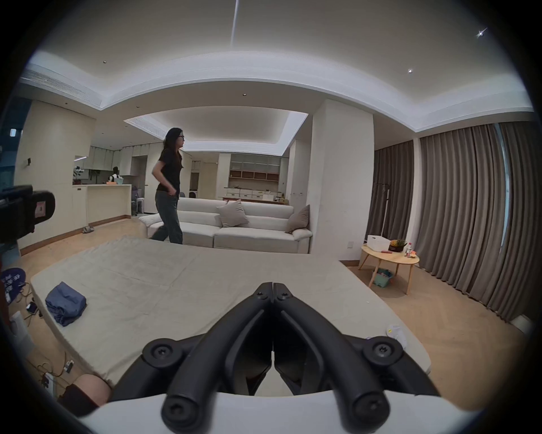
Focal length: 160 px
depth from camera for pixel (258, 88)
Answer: I'd say 1.724 m.
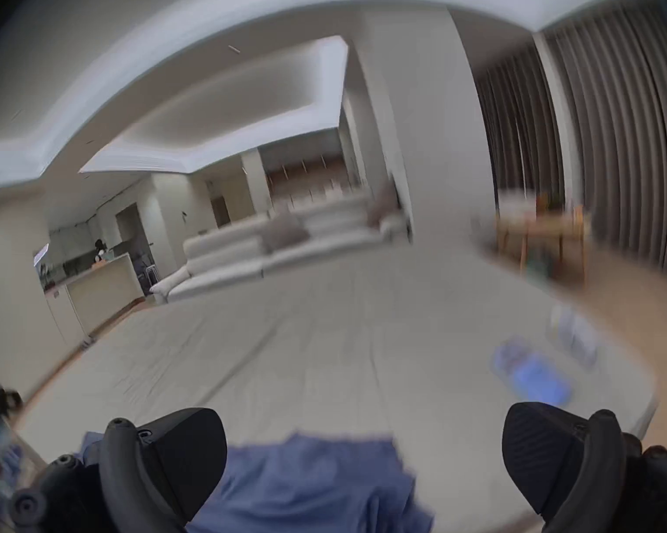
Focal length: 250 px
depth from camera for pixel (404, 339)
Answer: I'd say 0.493 m.
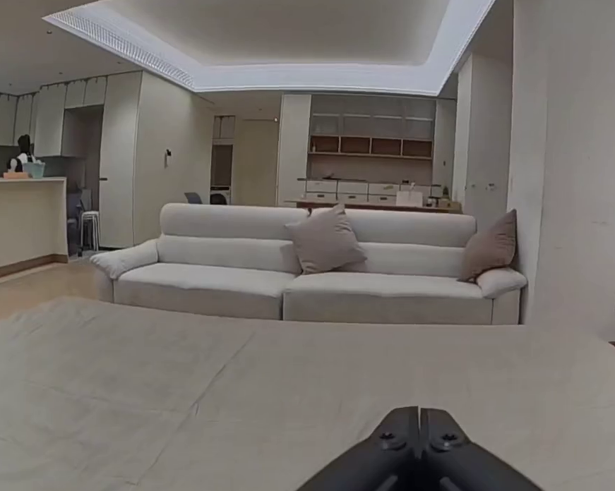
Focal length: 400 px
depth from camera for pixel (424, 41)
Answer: I'd say 4.142 m.
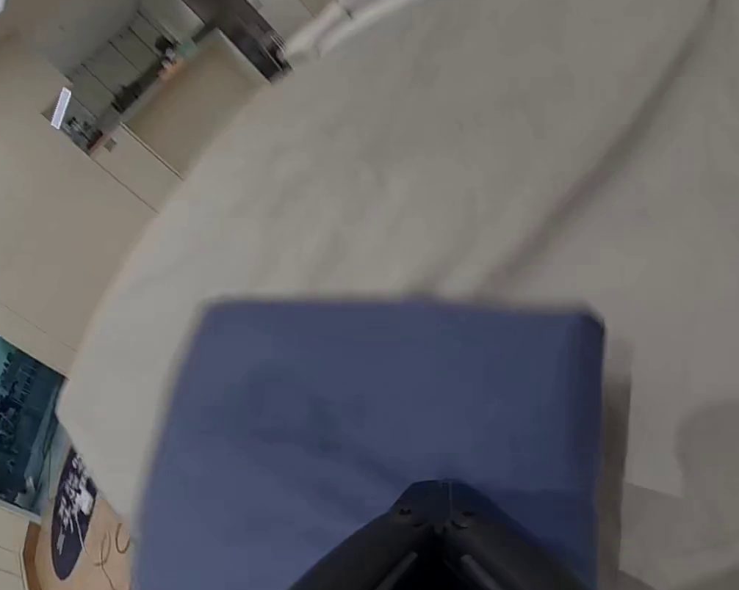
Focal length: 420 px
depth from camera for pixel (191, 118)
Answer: I'd say 3.747 m.
